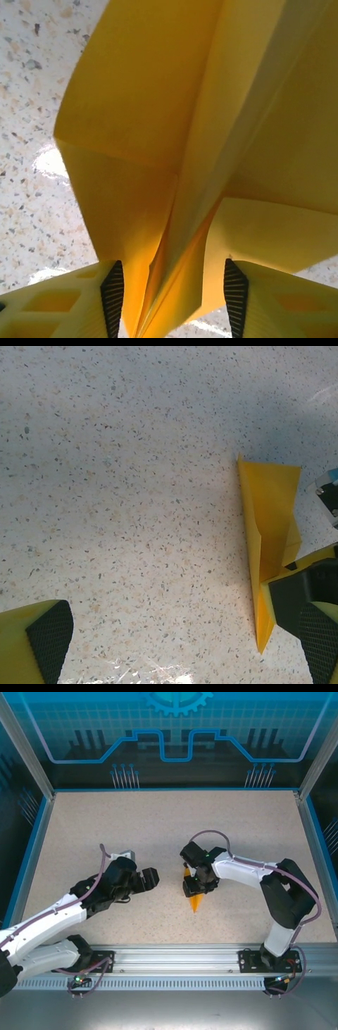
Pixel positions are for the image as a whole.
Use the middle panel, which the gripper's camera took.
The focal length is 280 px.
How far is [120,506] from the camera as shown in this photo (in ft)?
0.771

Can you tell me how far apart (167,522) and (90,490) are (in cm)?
7.3

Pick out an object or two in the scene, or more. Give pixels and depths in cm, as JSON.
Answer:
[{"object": "plane", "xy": [270, 522], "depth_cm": 29.9}]

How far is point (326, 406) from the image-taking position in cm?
40.1

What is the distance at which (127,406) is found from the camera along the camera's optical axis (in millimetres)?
253

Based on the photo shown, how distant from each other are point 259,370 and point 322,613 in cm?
35.0

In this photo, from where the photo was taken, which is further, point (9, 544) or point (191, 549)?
point (191, 549)

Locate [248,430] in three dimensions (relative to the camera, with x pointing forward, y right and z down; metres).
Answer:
(0.318, 0.093, -0.100)

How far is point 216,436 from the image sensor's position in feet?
0.966

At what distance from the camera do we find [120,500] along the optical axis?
236 millimetres

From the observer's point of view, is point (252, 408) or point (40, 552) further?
point (252, 408)

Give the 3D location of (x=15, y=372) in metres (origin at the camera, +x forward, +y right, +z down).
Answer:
(0.215, -0.118, -0.110)

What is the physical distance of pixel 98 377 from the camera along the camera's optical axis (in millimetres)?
245

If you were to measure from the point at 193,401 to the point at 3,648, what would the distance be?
0.915ft

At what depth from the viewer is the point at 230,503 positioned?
0.948ft

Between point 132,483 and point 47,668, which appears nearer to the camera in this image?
point 47,668

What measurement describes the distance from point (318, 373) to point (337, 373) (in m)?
0.055

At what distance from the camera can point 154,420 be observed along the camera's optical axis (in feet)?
0.864
